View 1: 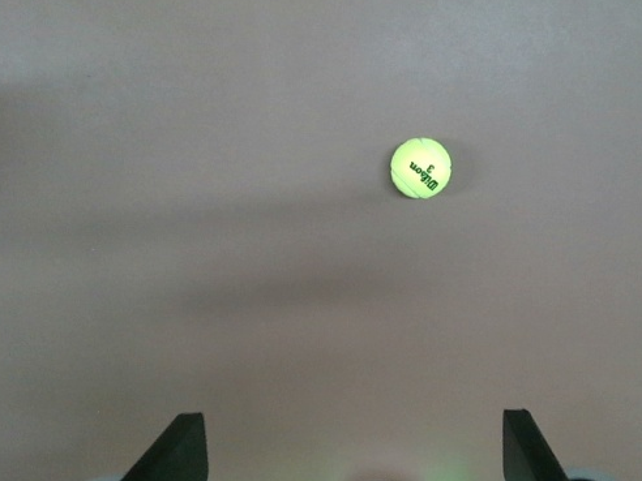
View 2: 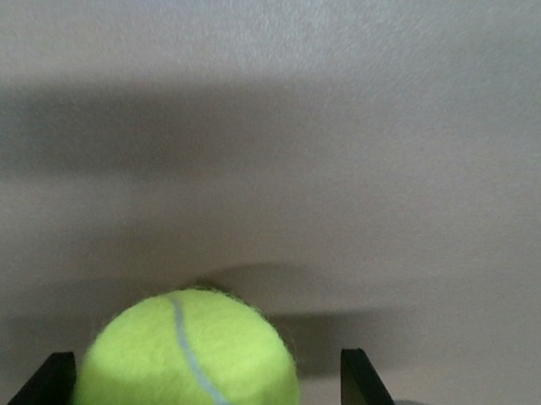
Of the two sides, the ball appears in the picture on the left.
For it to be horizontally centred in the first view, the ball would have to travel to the left.
